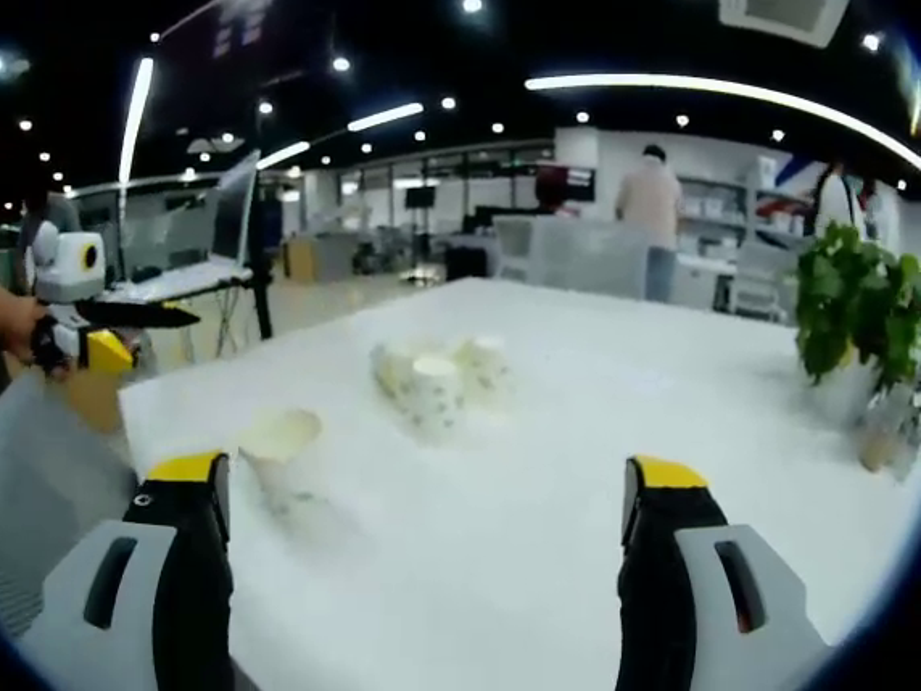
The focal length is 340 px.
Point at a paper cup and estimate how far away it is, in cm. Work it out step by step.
Position in the image: (435, 384)
Edge pixels: (406, 396), (462, 396)
Size in the image = 462 - 406 = 56 px
Physical size: about 6.1 cm
Distance from the camera = focal length * physical size / size in the image = 340 * 6.1 / 56 = 37.0 cm
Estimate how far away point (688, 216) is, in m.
3.535
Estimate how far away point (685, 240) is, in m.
3.621
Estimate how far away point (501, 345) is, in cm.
41.9
